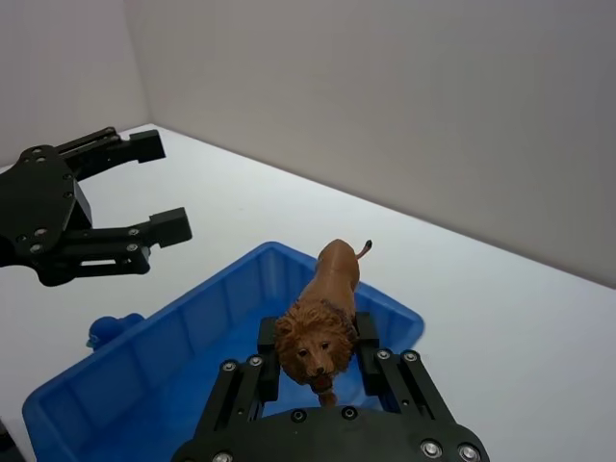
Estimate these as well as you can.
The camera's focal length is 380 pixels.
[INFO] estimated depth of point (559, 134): 0.402 m
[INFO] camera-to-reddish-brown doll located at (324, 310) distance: 0.158 m
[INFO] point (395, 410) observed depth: 0.128 m
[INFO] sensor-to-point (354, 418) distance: 0.110 m
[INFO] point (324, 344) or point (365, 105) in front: Point (324, 344)
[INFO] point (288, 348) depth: 0.152 m
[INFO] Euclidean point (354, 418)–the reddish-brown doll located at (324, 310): 0.053 m
